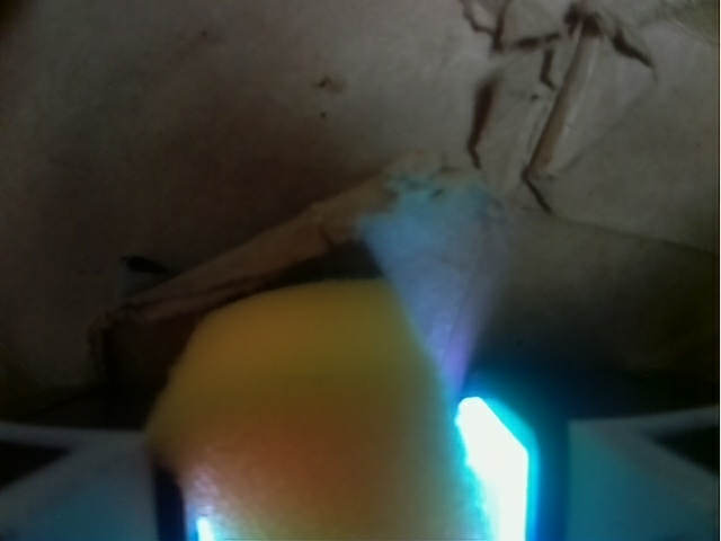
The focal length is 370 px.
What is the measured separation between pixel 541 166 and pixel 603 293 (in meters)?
0.02

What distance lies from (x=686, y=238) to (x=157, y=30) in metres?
0.07

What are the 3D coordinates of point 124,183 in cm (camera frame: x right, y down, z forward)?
(-2.9, -1.2, 4.8)

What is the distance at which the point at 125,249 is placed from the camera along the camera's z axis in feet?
0.17

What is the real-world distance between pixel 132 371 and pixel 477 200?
0.191 ft

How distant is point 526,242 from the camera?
0.164 feet

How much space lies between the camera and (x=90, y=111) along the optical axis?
4.4 centimetres

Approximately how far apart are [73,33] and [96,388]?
51 mm

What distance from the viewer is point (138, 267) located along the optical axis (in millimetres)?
52

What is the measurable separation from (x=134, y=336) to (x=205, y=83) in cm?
3.8

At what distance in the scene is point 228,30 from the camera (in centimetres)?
4.1

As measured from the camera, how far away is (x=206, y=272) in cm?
5.2

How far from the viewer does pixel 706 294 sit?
0.05m

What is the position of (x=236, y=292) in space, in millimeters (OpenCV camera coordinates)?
(-15, 2, 53)

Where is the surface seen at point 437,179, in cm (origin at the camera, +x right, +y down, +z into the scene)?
(1.2, -1.2, 4.7)

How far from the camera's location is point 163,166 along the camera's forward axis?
4.7 cm

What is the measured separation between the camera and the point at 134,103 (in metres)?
0.04
